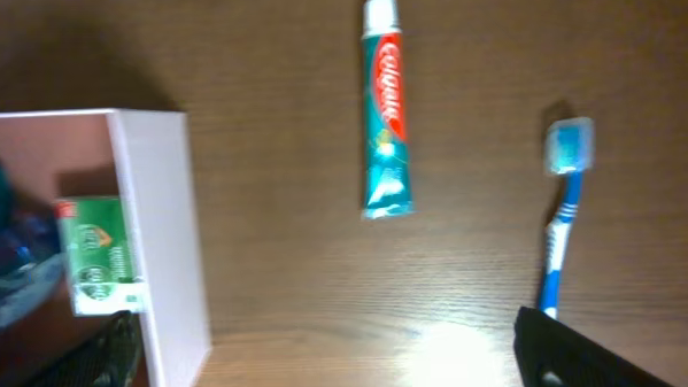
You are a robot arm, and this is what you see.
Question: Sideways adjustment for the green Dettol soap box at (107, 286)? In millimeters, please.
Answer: left: 151 mm

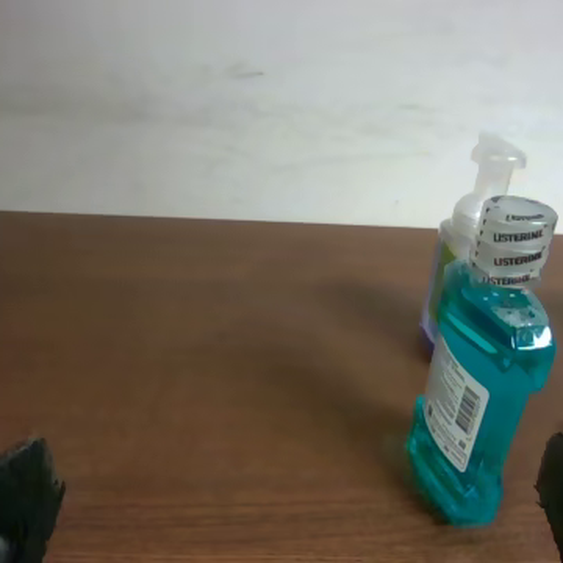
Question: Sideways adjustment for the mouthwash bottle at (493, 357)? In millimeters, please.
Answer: right: 85 mm

